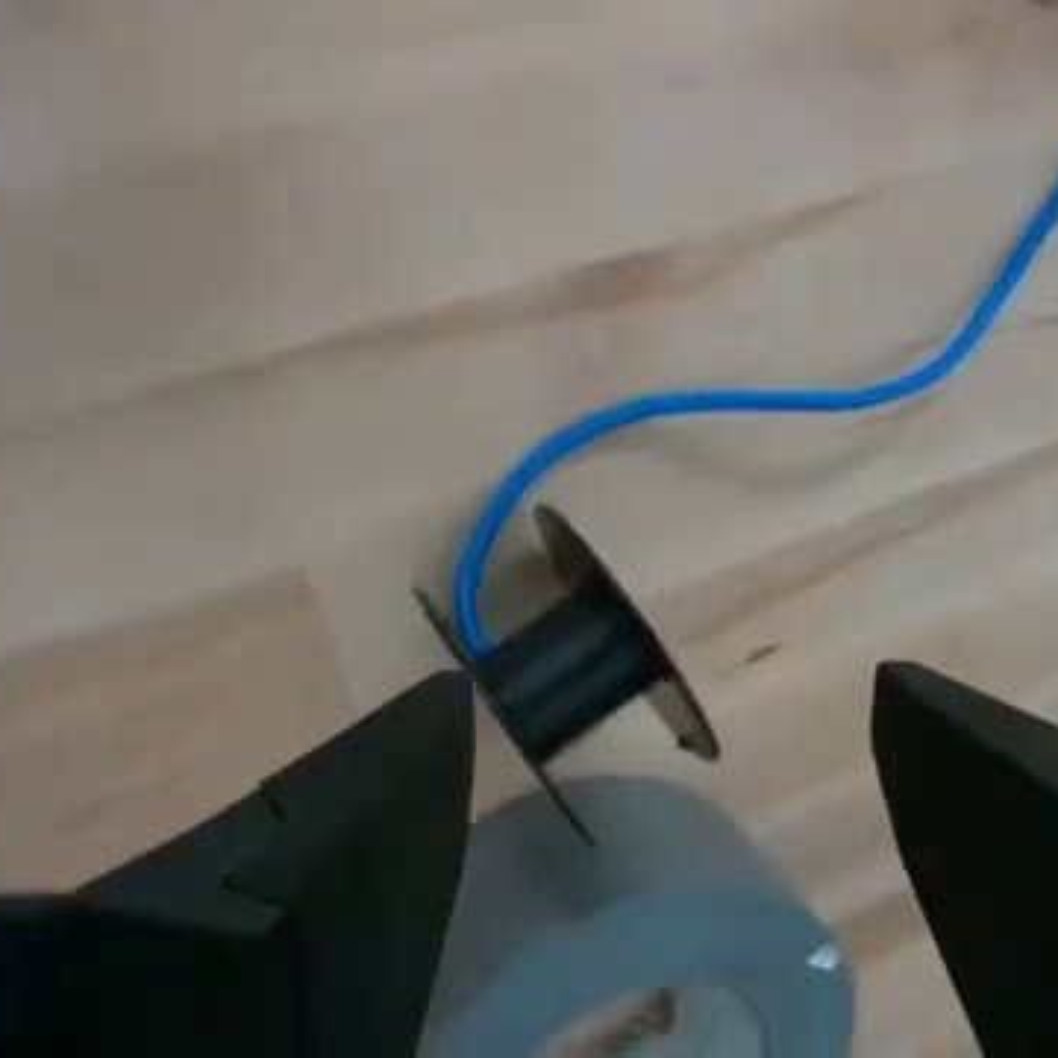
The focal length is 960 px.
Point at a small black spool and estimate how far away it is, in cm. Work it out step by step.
Pixel: (574, 665)
Edge pixels: (500, 719), (646, 620)
Apparent size = √((646 − 500)² + (719 − 620)²) = 176 px
Physical size ≈ 3.9 cm
Distance = focal length × physical size / apparent size = 960 × 3.9 / 176 = 21.3 cm
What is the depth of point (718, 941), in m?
0.243
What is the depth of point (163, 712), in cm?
22.2
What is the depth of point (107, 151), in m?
0.183
